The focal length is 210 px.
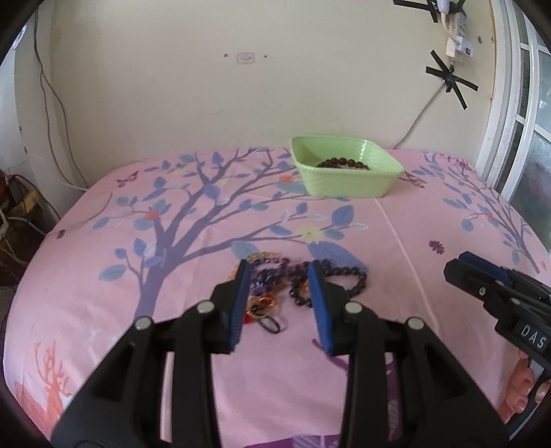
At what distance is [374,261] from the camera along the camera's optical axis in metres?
0.213

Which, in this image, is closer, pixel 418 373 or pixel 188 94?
pixel 418 373

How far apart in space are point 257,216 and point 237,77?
0.291 m

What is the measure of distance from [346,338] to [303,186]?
11.46 inches

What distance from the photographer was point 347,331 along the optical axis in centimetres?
6.5

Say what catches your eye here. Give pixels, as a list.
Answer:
- brown bead bracelet [342,162]

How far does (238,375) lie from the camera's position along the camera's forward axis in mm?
129

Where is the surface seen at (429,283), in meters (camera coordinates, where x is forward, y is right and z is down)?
(0.182, 0.168, 0.072)

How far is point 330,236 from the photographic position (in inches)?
9.66

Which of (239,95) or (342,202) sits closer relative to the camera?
(342,202)

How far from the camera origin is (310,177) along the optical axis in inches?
11.20

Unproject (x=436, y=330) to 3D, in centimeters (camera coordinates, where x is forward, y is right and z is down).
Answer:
(14.0, 15.3, 10.8)

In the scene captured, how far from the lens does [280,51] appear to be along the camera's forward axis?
317mm

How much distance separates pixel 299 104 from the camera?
39.3 cm

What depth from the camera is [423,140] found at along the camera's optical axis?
43.8 cm

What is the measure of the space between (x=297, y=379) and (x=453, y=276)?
141mm

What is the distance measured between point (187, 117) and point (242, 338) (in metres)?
0.428

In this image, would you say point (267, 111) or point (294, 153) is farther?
point (267, 111)
